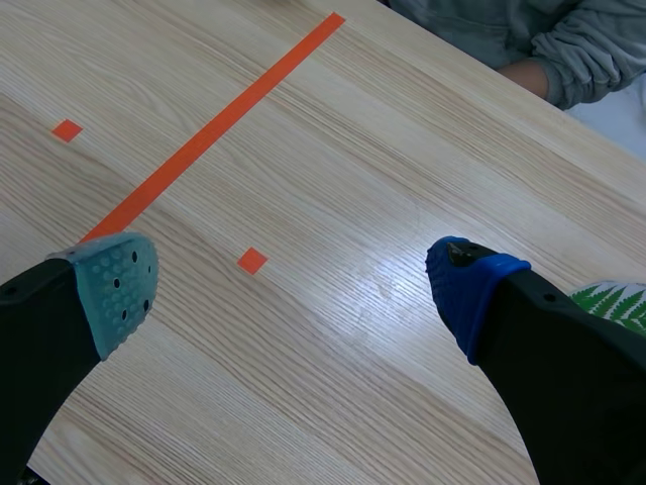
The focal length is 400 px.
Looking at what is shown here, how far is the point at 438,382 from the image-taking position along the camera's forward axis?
0.339 m

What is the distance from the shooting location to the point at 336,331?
0.341 meters

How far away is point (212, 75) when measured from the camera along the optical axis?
427 millimetres

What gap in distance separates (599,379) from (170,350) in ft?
1.007

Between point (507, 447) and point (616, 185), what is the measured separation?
0.338 m

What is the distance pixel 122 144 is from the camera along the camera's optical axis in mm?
375

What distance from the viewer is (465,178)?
432 mm

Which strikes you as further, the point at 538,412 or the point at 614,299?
the point at 614,299

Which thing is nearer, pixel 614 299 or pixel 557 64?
pixel 614 299

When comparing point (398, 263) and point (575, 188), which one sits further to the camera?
point (575, 188)

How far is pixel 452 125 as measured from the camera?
0.459 meters

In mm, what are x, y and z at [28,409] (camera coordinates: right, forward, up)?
(-64, 82, -36)

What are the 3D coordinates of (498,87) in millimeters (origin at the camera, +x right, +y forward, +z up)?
(215, 498, 195)

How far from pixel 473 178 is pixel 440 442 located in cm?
26.9

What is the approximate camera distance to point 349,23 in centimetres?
49.8

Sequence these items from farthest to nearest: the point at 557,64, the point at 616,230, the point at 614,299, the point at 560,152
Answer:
the point at 557,64 → the point at 560,152 → the point at 616,230 → the point at 614,299

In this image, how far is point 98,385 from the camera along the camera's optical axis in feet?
0.960

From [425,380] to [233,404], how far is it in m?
0.160

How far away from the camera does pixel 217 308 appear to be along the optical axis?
33.1cm

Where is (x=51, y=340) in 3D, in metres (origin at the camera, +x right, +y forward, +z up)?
(-0.063, 0.089, -0.023)

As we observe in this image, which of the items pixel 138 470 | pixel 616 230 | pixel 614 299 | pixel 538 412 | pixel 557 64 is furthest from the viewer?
pixel 557 64

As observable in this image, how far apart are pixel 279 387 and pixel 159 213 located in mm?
185

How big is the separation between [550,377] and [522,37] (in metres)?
0.730
